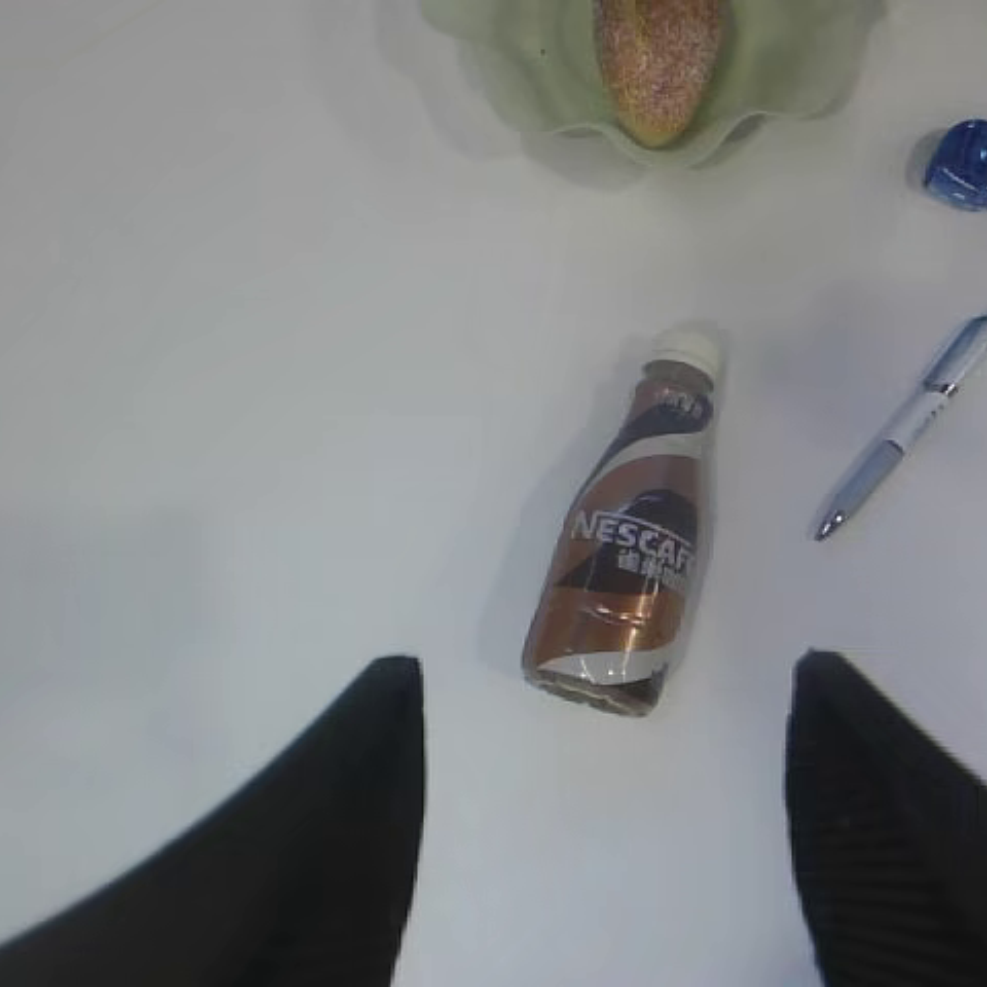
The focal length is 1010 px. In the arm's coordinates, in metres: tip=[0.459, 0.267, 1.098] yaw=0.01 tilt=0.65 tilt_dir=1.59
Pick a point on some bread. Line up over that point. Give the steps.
Bread: at (656, 46)
Where the gripper would land: (605, 746)
Offset right in the image: about 0.023 m
Offset up in the image: about 0.305 m
Image right, in the arm's axes = (cos(yaw), sin(yaw)) = (cos(0.01), sin(0.01)) = (1.000, 0.010)
Image up, in the arm's axes = (-sin(yaw), cos(yaw)) = (-0.010, 1.000)
Move = offset right * image right + offset up * image up = 0.023 * (1.000, 0.010) + 0.305 * (-0.010, 1.000) = (0.020, 0.305) m
New position = tip + move = (0.459, 0.267) + (0.020, 0.305) = (0.479, 0.572) m
Distance to move = sqrt(0.020^2 + 0.305^2) = 0.306 m
Lined up already (within 0.02 m)? 0.306 >= 0.02, so no
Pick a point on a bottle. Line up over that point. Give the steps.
Bottle: at (607, 628)
Where the gripper would land: (605, 746)
Offset right in the image: about 0.000 m
Offset up in the image: about 0.043 m
Image right, in the arm's axes = (cos(yaw), sin(yaw)) = (cos(0.01), sin(0.01)) = (1.000, 0.010)
Image up, in the arm's axes = (-sin(yaw), cos(yaw)) = (-0.010, 1.000)
Move = offset right * image right + offset up * image up = 0.000 * (1.000, 0.010) + 0.043 * (-0.010, 1.000) = (0.000, 0.043) m
New position = tip + move = (0.459, 0.267) + (0.000, 0.043) = (0.459, 0.310) m
Distance to move = sqrt(0.000^2 + 0.043^2) = 0.043 m
Lined up already (within 0.02 m)? 0.043 >= 0.02, so no
